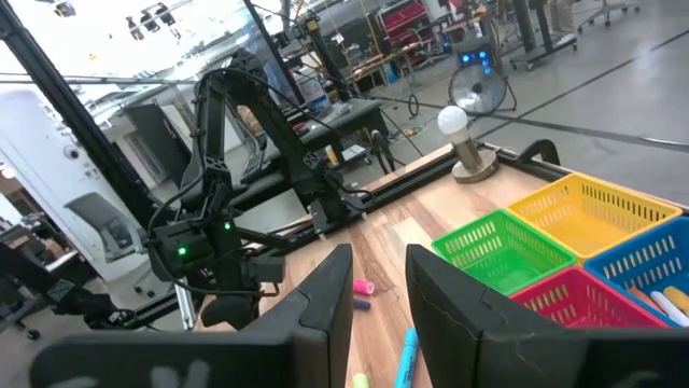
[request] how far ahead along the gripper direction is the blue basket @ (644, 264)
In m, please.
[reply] 0.208 meters
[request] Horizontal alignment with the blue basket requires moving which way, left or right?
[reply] right
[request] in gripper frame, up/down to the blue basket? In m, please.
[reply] 0.132 meters down
